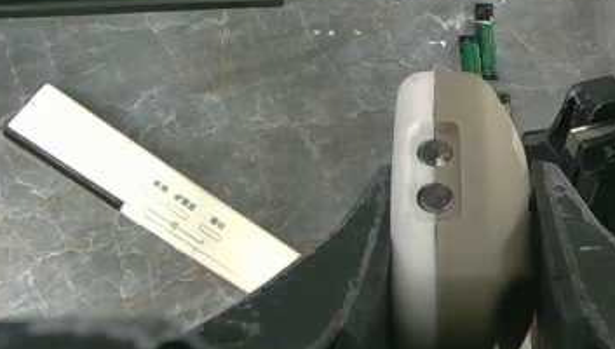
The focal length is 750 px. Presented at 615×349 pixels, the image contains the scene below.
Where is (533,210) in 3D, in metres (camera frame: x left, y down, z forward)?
(-0.036, 0.006, 0.116)

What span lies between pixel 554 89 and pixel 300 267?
1.125 feet

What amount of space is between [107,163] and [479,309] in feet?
0.779

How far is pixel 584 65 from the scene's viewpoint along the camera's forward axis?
0.412 metres

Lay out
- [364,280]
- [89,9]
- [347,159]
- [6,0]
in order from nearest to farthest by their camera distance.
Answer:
[364,280] → [6,0] → [89,9] → [347,159]

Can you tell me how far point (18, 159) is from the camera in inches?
13.35

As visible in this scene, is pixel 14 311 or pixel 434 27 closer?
pixel 14 311

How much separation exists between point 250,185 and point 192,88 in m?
0.051

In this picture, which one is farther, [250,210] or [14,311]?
[250,210]

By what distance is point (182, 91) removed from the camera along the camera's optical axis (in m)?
0.355

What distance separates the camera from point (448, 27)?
390 mm

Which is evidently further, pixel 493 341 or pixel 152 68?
pixel 152 68

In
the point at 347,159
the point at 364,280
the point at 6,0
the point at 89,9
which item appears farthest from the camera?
the point at 347,159

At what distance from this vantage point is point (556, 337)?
8.7 centimetres

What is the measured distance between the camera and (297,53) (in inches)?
14.52

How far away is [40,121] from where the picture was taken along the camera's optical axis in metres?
0.313

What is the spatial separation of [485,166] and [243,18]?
0.270 meters

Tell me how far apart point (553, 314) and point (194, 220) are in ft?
0.807

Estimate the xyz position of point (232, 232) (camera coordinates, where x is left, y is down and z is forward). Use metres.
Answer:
(0.029, 0.023, 0.330)

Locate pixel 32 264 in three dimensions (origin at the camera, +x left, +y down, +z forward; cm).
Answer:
(10.7, 3.4, 33.9)

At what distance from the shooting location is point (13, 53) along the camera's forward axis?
1.112ft

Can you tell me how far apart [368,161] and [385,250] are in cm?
27.5

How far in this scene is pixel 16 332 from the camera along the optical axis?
0.040 metres
